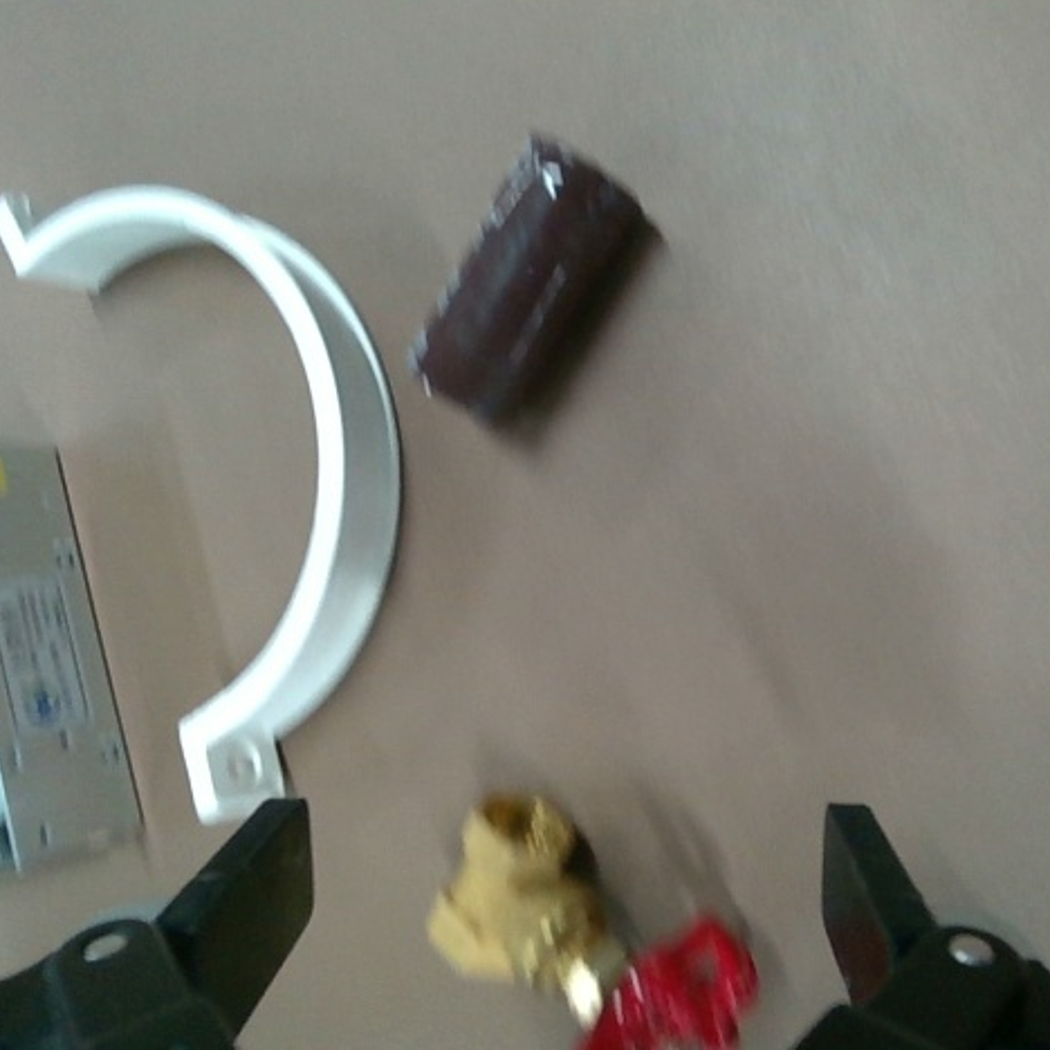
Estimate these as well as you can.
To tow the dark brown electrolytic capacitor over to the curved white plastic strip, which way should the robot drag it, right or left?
left

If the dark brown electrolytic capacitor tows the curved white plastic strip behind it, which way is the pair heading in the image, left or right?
right

